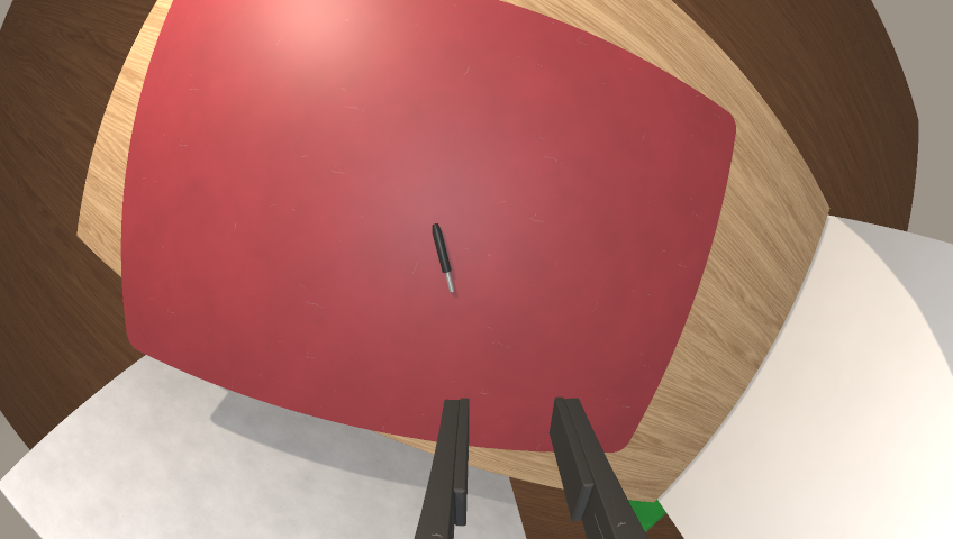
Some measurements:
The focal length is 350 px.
The fingertips will meet the plug near (442,254) after a gripper-frame move of 37 mm to the left, 5 mm up and 189 mm forward.
From the fingertips, the distance to the point at (534,407) comes to 261 mm.
Along the camera's viewing axis, the point at (643,377) is 337 mm out.
Measured from the fingertips, the point at (256,275) is 268 mm away.
Measured against the claw, the point at (643,377) lies right.
